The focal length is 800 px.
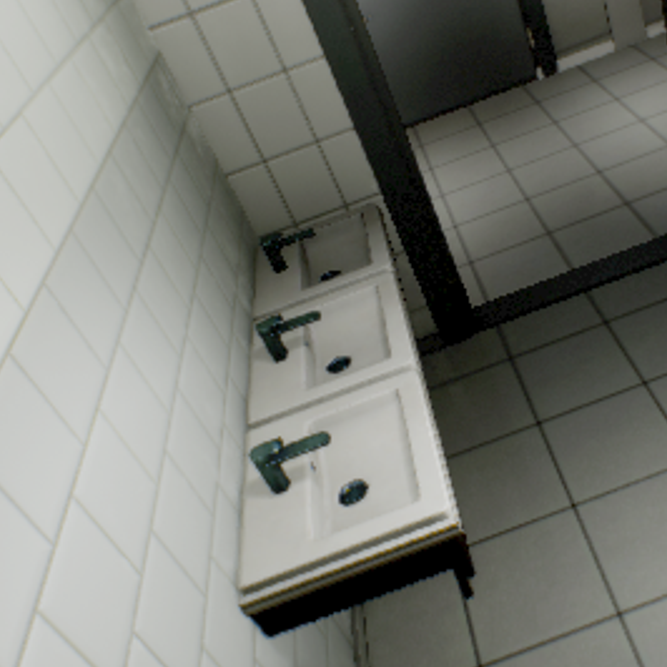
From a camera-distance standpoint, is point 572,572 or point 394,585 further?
point 572,572

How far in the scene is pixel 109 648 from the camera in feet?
4.96

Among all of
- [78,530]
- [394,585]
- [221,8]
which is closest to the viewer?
[78,530]

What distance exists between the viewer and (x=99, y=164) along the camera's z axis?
2269mm

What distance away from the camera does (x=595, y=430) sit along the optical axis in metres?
3.29

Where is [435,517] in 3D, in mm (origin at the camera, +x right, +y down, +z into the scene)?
(265, 451, 2000)

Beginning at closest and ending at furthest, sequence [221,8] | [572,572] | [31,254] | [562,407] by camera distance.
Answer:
[31,254] < [572,572] < [221,8] < [562,407]

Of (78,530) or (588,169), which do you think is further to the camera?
(588,169)

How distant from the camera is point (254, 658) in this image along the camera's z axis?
2067mm

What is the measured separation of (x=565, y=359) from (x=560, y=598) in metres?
1.27

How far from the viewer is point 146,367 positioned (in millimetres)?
2086

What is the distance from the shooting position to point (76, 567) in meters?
1.50

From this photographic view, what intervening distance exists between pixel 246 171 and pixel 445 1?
3.49 m

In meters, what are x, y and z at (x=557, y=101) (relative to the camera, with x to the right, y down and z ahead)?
(1.80, -1.85, 6.08)

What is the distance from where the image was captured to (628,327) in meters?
3.70

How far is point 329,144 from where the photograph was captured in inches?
140

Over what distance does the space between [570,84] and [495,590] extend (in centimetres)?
469

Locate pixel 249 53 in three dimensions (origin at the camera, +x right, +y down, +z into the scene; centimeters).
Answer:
(-32, -115, 333)

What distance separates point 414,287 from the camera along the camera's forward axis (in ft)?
13.1

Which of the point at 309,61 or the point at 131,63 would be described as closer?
the point at 131,63

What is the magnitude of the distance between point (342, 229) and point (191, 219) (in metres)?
0.83

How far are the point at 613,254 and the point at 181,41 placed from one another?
7.86ft

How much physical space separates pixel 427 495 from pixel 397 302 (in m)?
0.93
